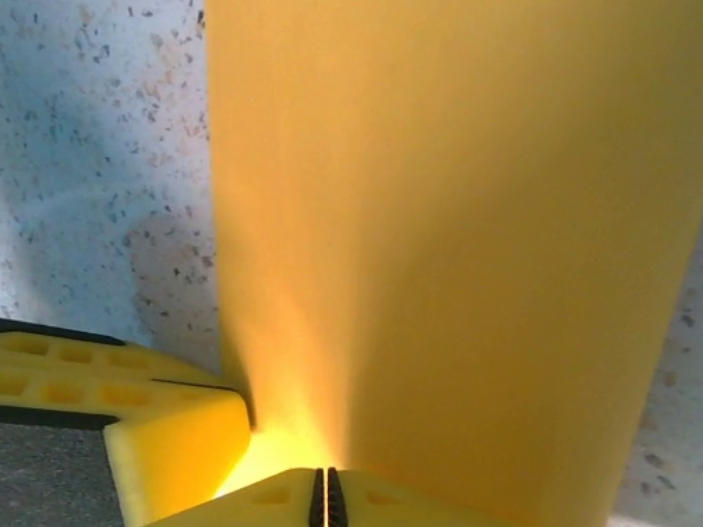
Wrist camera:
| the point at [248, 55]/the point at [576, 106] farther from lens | The point at [248, 55] |
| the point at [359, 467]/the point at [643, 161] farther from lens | The point at [359, 467] |
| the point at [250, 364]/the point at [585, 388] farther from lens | The point at [250, 364] |
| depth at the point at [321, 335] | 0.11 metres |
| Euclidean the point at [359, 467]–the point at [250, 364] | 0.03 metres |
